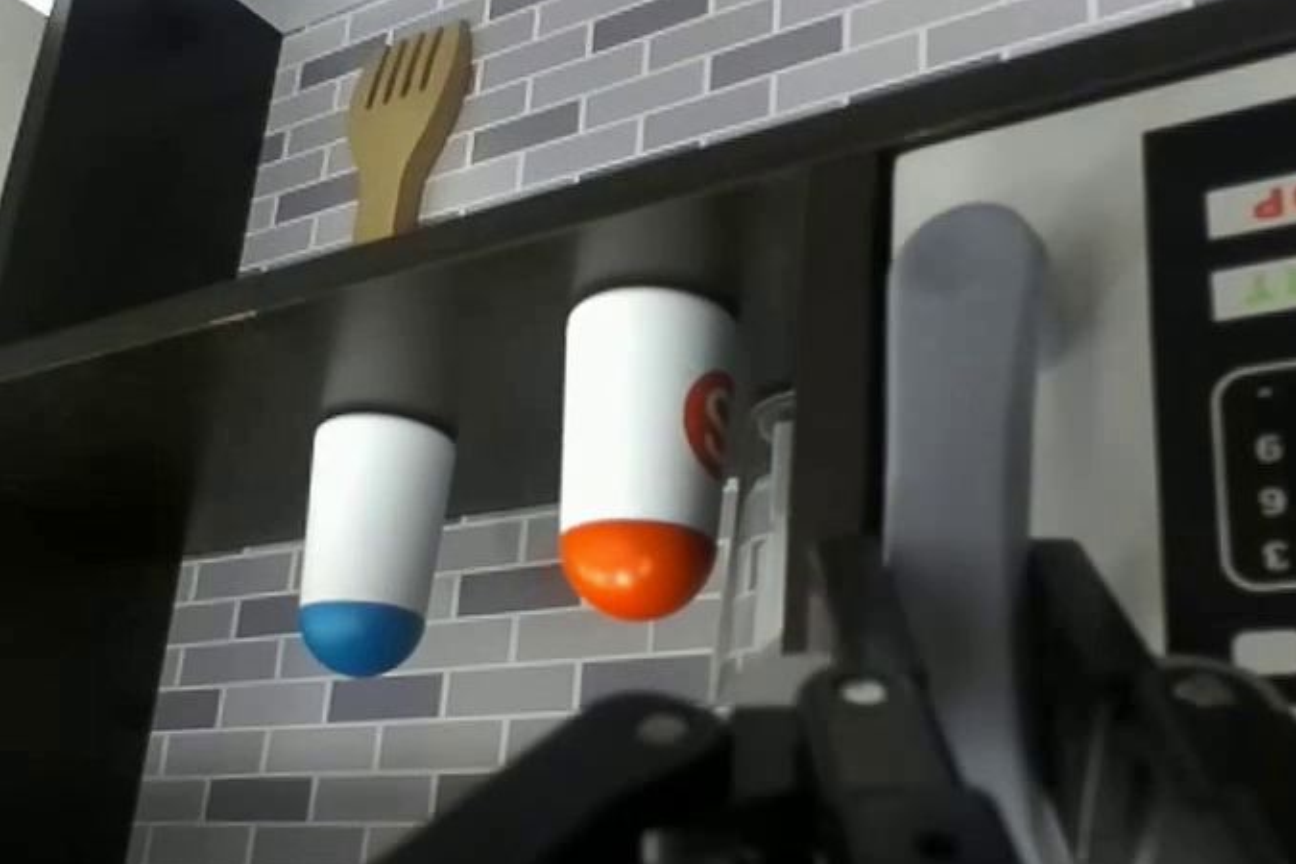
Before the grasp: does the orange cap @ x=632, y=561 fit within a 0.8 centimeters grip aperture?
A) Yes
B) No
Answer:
B
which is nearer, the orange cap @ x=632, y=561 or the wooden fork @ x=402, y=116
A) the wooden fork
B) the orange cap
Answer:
B
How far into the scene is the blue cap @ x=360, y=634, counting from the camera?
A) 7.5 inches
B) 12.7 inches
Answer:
B
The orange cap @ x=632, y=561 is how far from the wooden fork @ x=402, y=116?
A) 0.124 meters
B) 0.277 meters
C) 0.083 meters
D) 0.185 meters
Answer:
B
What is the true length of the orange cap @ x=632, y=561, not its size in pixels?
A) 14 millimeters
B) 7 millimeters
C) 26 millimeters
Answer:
C
